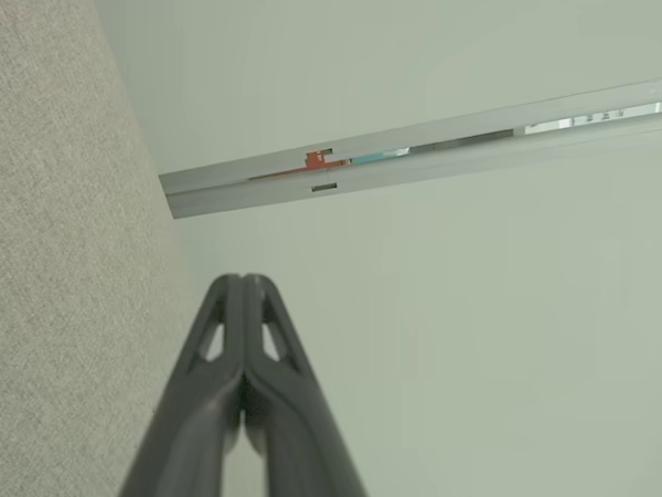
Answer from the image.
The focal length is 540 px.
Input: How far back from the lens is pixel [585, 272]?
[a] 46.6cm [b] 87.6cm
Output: [b] 87.6cm
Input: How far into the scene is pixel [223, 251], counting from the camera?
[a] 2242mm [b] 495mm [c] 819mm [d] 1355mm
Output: [c] 819mm
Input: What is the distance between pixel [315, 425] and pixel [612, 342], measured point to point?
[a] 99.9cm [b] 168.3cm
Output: [a] 99.9cm
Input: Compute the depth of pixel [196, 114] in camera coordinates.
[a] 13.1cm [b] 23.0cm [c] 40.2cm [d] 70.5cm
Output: [d] 70.5cm
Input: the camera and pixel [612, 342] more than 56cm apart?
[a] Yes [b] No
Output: [a] Yes
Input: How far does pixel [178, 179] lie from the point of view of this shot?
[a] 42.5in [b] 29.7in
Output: [b] 29.7in
